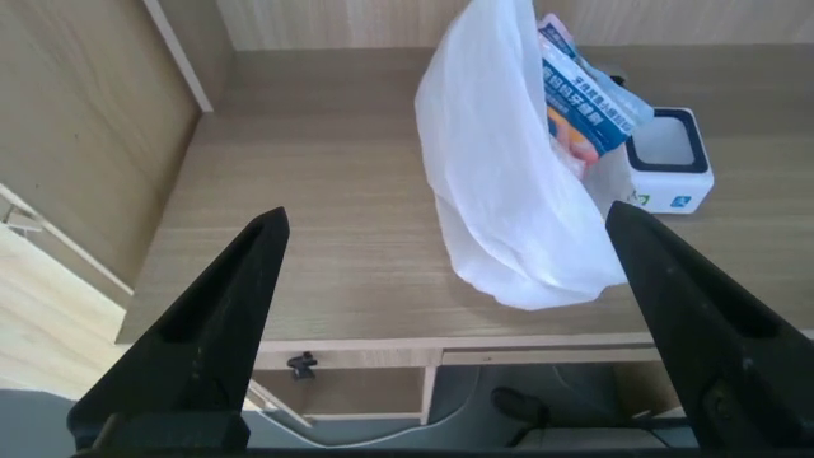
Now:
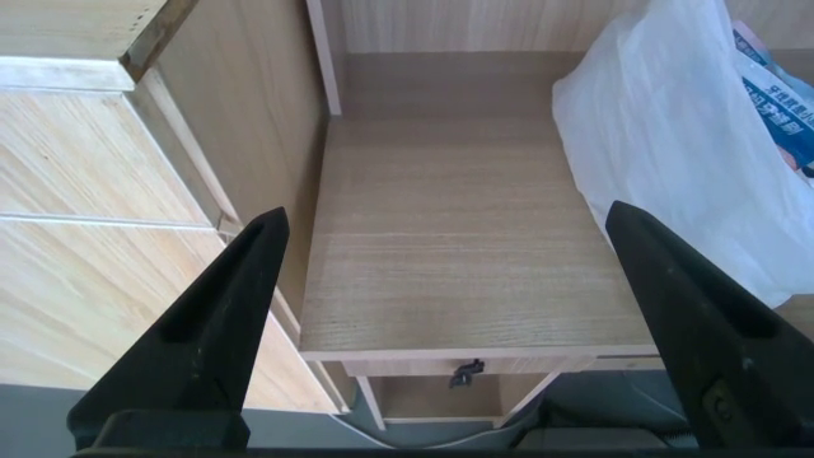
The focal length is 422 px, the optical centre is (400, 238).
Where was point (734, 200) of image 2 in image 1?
[522, 192]
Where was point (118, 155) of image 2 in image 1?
out of view
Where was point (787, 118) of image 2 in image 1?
[591, 109]
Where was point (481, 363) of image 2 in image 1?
[310, 355]
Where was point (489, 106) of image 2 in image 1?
[363, 102]
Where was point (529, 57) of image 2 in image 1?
[415, 54]
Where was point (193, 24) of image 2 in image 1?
out of view
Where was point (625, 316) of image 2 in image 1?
[448, 308]
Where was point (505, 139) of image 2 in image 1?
[371, 135]
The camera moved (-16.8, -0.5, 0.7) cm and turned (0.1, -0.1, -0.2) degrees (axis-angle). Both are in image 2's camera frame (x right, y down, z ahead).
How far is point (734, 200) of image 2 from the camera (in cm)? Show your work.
Match in image 1: (522, 192)
Lens distortion: small
Without the rotation = (522, 192) rotated by (-0.1, 0.1, 0.2) degrees = (523, 193)
Disparity in x = 523 - 734 = -211 px
Pixels from centre = 523 - 400 = 123 px
Depth = (focal length · move right - pixels from centre · move ahead) / disparity = (422 · (-16.8) - 123 · 0.7) / (-211) = (-7089.6 - 86.1) / (-211) = -7175.7 / (-211) = 34.0 cm
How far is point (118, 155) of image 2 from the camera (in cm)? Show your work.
Match in image 1: out of view, so can't triangulate
Estimated depth ≈ 25.9 cm
